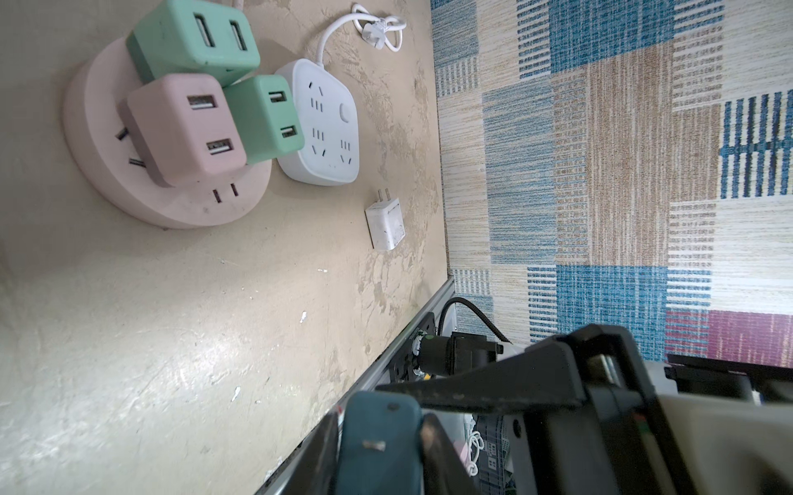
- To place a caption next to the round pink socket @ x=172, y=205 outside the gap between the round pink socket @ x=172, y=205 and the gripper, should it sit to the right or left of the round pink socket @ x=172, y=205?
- left
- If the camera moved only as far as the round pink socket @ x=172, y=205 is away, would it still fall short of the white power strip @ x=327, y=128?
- yes
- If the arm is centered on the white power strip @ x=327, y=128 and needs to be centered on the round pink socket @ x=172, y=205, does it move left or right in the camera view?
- left
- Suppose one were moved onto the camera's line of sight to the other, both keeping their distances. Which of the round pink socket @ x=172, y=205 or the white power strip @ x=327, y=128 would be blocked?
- the white power strip
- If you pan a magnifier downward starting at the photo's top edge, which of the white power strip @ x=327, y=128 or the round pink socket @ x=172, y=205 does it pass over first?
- the white power strip
